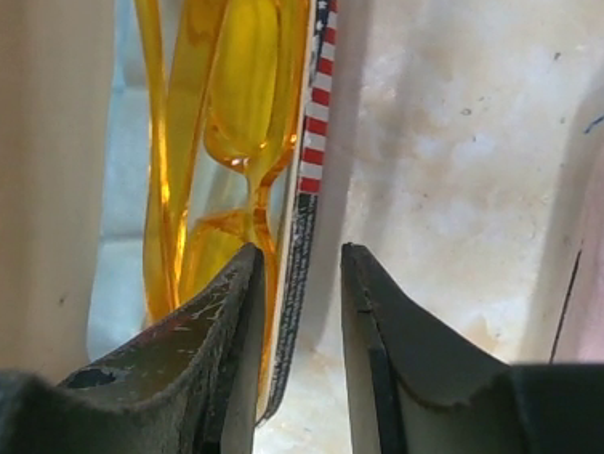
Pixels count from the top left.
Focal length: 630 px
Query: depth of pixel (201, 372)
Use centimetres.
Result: 7.8 centimetres
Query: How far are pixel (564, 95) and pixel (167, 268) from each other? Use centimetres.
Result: 12.5 centimetres
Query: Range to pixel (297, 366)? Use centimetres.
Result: 22.4 centimetres
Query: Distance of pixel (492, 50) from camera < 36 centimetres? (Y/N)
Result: Y
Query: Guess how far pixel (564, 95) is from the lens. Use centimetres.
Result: 16.9 centimetres
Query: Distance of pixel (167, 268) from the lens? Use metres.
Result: 0.192 metres
